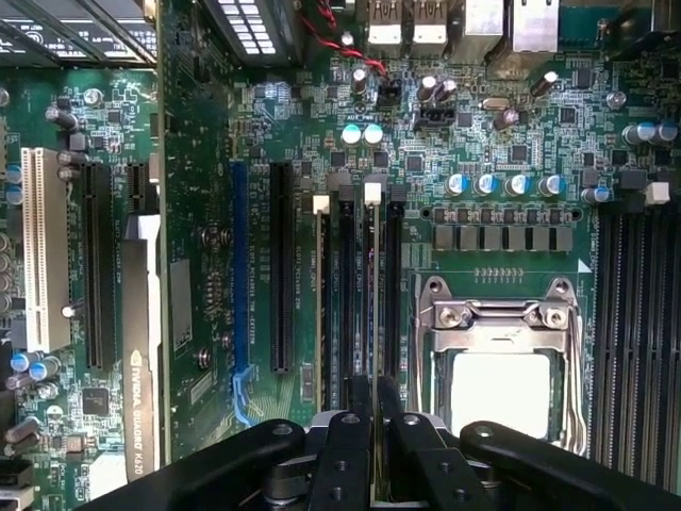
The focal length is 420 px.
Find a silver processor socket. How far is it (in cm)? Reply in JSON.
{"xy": [500, 374], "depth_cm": 18.1}
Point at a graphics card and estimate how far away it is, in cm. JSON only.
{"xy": [138, 351], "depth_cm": 11.8}
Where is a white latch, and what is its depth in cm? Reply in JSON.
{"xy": [321, 203], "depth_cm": 16.5}
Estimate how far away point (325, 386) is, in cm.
18.4
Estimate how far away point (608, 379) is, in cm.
18.5
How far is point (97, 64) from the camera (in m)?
0.18
